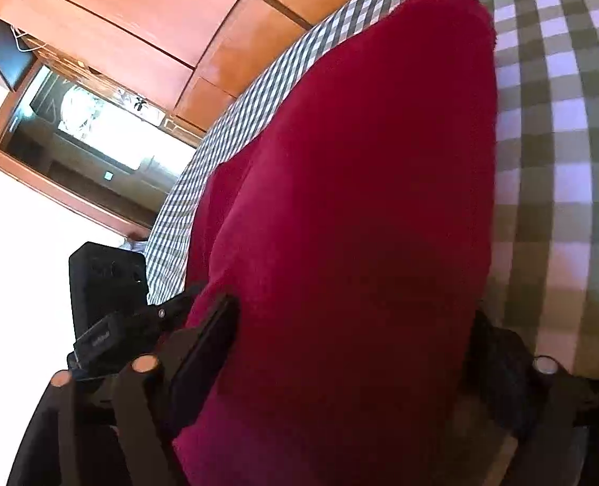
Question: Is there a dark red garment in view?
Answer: Yes

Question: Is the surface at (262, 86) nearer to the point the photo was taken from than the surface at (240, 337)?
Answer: No

